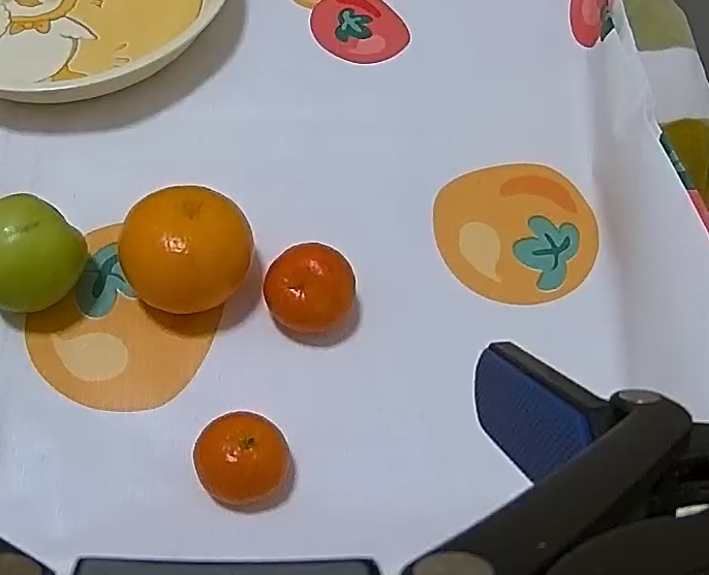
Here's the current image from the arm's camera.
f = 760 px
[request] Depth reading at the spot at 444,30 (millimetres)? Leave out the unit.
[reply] 454
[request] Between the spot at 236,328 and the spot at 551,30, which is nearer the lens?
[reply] spot at 236,328
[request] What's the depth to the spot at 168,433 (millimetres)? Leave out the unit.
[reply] 317
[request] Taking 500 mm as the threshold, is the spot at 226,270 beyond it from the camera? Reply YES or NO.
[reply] NO
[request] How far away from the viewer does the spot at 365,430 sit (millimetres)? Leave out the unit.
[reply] 329
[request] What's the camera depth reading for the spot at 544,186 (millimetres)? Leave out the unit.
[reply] 403
